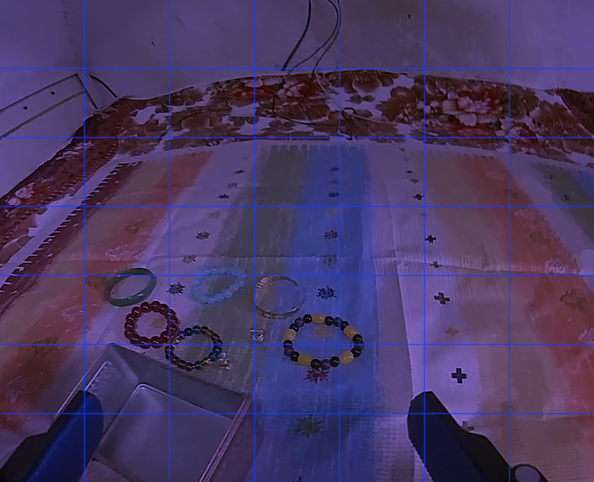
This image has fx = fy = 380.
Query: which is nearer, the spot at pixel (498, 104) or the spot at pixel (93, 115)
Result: spot at pixel (498, 104)
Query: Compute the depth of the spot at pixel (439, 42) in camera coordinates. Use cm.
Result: 102.1
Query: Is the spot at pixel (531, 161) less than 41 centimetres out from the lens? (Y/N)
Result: N
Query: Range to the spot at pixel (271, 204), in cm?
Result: 62.0
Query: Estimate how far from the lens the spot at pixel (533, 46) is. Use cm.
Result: 93.4
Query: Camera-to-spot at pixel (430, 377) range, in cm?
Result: 31.7
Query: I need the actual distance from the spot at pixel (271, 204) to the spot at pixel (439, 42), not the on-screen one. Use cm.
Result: 87.0
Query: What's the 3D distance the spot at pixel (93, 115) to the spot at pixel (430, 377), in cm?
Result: 136.4
